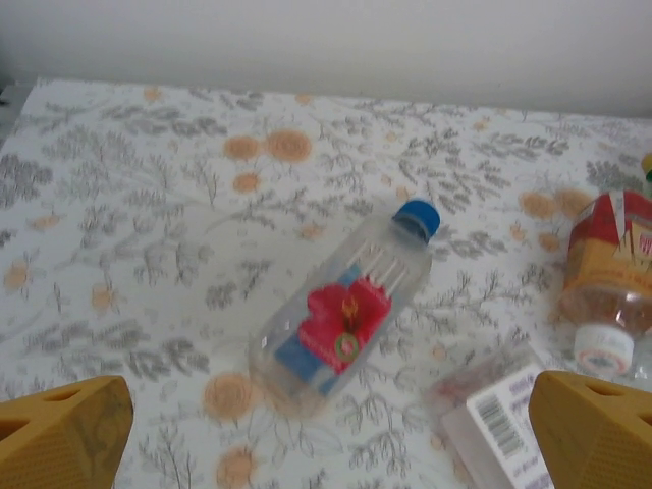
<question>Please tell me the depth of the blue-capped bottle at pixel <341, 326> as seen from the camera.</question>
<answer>205 millimeters.</answer>
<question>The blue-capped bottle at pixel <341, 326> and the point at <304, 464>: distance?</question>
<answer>85 millimeters.</answer>
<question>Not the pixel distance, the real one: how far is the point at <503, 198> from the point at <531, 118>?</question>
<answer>126 millimeters.</answer>
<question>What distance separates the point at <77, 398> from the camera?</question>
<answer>79 millimeters.</answer>
